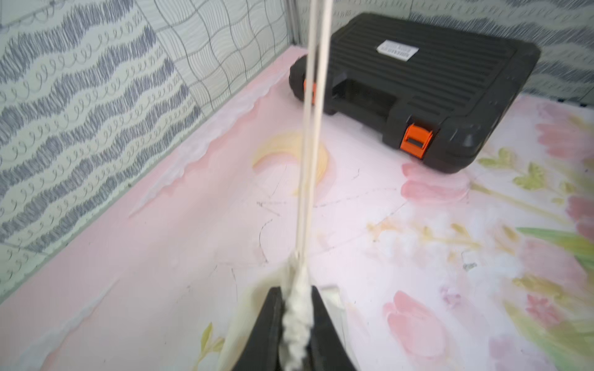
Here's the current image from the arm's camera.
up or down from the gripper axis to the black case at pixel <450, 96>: Up.
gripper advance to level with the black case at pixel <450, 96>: 27.8 cm.
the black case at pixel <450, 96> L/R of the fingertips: Right.
